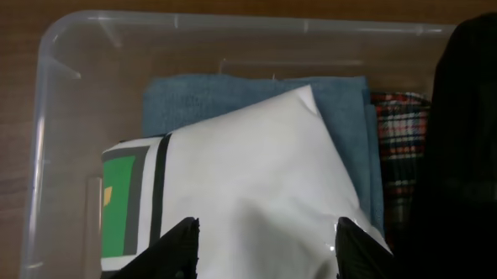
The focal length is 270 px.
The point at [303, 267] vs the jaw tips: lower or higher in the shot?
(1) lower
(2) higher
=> 1
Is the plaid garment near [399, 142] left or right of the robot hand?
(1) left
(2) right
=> 2
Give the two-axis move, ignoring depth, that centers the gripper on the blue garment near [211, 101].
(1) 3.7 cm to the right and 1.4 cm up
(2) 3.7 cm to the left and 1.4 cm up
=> 2
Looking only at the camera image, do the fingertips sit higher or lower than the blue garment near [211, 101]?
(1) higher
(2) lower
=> 2
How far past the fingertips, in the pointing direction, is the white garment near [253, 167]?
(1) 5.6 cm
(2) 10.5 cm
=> 1
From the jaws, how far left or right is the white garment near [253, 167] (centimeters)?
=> 0.8 cm to the left
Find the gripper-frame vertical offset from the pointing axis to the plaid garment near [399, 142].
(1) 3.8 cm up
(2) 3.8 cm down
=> 2
